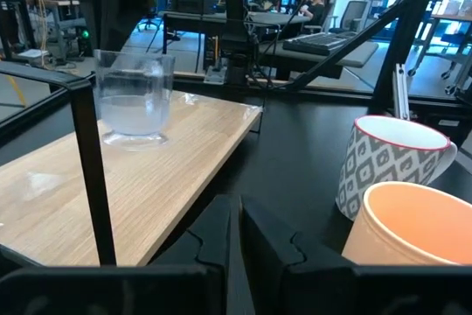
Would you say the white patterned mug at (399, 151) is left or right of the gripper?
Easy: right.
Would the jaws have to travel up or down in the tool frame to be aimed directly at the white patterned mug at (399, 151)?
You'd move down.
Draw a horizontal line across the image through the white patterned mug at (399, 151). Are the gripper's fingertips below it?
Yes.
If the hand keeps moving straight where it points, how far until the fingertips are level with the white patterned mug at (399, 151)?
The white patterned mug at (399, 151): 143 mm.
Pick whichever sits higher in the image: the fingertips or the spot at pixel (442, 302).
The fingertips are higher in the image.
